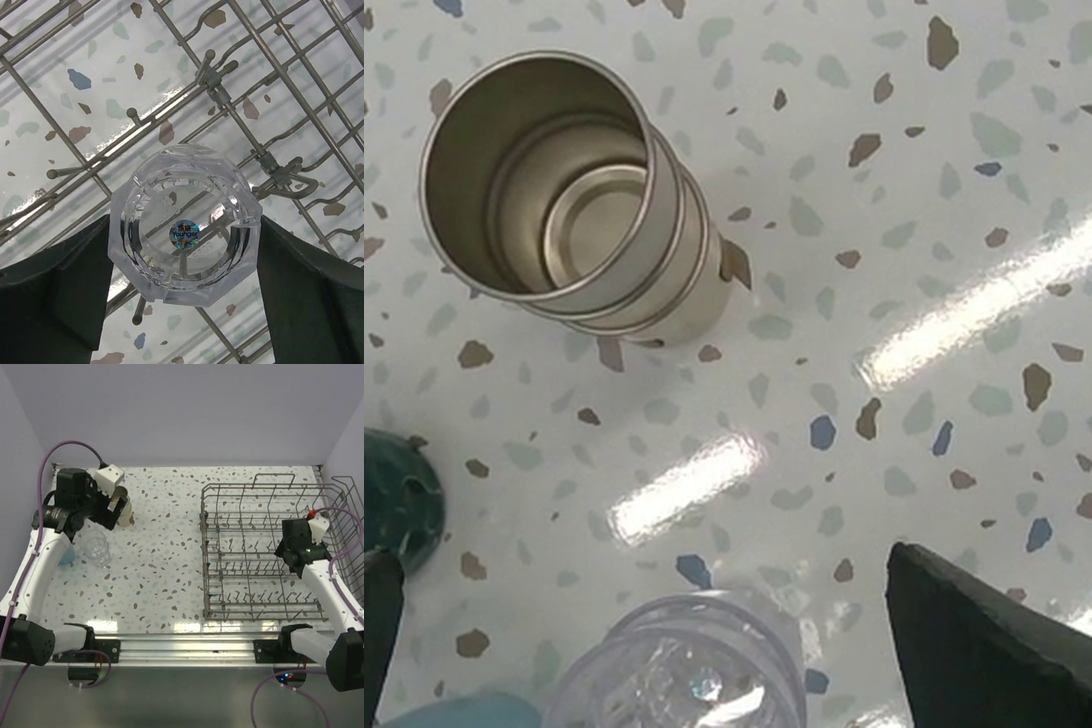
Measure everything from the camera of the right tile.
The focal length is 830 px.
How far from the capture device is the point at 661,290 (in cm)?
29.8

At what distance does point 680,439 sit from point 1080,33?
257 millimetres

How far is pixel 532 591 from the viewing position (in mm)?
401

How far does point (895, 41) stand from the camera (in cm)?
39.9

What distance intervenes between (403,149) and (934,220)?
0.28 m

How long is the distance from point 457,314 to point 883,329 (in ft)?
0.71

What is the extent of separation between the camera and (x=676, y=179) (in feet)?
0.92

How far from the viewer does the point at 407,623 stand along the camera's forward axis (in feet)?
1.35

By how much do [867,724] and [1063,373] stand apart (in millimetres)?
179

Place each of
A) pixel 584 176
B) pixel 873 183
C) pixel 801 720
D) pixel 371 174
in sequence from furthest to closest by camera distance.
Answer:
1. pixel 371 174
2. pixel 873 183
3. pixel 801 720
4. pixel 584 176

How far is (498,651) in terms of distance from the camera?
40.1cm

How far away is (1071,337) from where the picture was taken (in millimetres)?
368

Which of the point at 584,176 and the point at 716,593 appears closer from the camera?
the point at 584,176

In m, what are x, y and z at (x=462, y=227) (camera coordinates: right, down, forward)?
(-0.090, -0.046, 0.279)

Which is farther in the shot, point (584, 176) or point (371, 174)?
point (371, 174)

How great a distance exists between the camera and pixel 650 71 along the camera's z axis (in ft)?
1.38

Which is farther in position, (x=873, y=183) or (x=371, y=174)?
(x=371, y=174)

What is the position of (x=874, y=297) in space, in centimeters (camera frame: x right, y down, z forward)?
(6.7, -3.0, 38.7)

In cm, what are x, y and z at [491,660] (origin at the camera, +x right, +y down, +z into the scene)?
(-11.9, 15.0, 40.1)

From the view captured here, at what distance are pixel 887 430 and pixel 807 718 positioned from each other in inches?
5.42

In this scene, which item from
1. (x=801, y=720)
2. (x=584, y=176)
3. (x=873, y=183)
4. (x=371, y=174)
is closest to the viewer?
(x=584, y=176)

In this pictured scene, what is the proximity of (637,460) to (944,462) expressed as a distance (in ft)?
0.47

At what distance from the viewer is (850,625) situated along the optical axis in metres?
0.37
